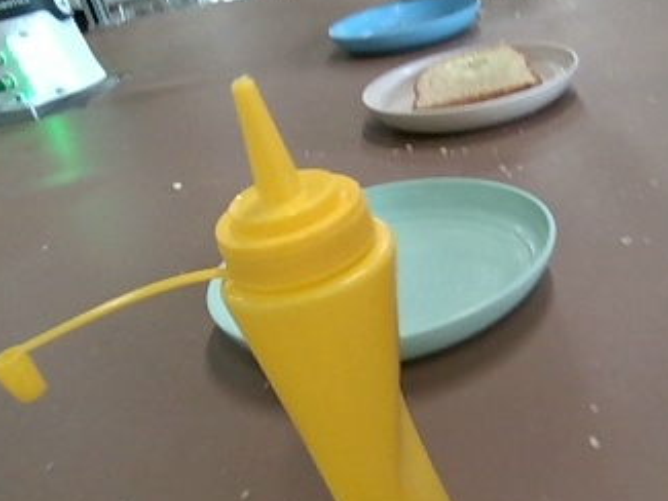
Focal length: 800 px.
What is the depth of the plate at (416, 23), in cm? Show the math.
Real size ≈ 18.6 cm
Opposite edges: (332, 37), (478, 12)
Size in pixels = √((478 − 332)² + (37 − 12)²) = 148 px
Distance from the camera = focal length × real size / size in pixels = 800 × 18.6 / 148 = 100.5 cm
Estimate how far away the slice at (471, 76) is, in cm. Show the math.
Real size ≈ 10.3 cm
Opposite edges: (416, 91), (526, 63)
Size in pixels = √((526 − 416)² + (91 − 63)²) = 114 px
Distance from the camera = focal length × real size / size in pixels = 800 × 10.3 / 114 = 72.3 cm
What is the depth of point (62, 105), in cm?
107.3
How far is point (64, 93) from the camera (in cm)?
107.9
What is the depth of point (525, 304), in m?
0.43
